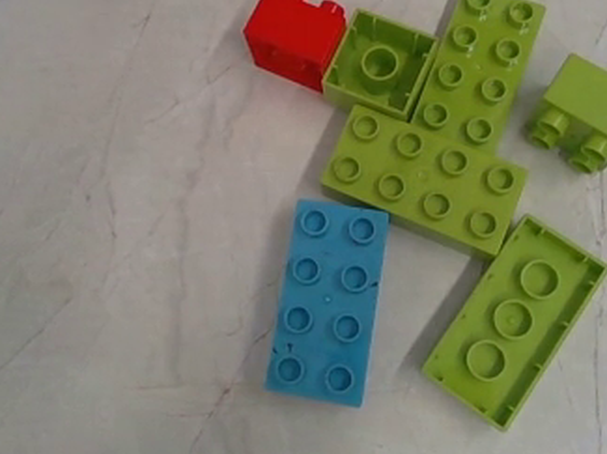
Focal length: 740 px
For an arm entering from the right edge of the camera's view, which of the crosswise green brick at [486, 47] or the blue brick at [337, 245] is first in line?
the crosswise green brick
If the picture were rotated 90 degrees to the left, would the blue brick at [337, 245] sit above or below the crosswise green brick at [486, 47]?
below
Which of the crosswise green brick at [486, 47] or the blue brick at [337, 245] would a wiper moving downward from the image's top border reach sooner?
the crosswise green brick
